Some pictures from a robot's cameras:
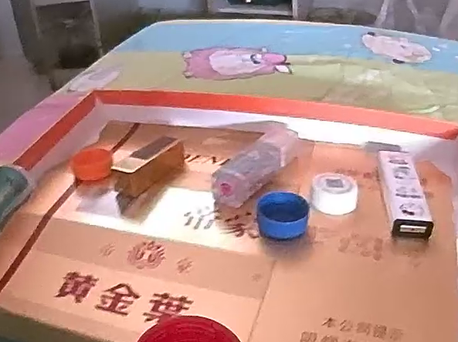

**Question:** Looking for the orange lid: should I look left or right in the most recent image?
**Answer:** left

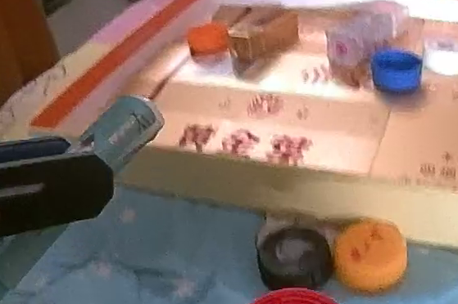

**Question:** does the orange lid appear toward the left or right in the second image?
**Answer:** right

